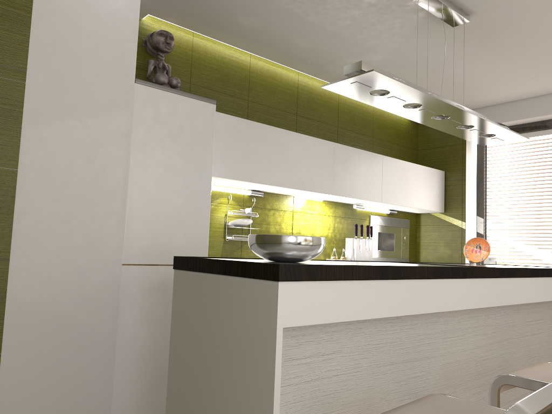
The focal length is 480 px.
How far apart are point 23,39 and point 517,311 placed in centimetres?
320

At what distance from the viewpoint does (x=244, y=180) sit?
128 inches

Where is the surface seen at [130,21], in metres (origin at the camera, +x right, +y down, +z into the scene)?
(-0.80, -1.02, 2.62)

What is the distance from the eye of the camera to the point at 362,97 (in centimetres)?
250

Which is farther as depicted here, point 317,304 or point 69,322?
point 69,322

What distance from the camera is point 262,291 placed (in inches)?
60.1

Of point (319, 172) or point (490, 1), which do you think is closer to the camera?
point (490, 1)

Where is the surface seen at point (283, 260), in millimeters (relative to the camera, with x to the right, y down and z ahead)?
(30, 208, 1856)

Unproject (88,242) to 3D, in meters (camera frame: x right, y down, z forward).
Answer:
(-0.95, 0.18, 2.43)

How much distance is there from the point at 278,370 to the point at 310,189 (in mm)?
2320

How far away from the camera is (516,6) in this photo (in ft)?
9.25

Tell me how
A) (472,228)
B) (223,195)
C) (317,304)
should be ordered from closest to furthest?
(317,304), (223,195), (472,228)

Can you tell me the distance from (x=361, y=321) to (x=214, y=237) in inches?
66.1

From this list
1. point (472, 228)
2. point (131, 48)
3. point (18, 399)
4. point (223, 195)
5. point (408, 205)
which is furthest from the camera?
point (472, 228)

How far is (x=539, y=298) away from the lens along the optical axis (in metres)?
2.78

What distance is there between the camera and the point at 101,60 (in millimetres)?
2508

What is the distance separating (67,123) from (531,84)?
145 inches

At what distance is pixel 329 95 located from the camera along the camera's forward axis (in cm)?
436

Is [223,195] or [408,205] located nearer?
[223,195]

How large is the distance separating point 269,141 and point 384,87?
1.24 meters

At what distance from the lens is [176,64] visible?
10.9 ft

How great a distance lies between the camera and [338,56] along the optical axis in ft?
12.0

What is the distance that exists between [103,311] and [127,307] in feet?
0.42
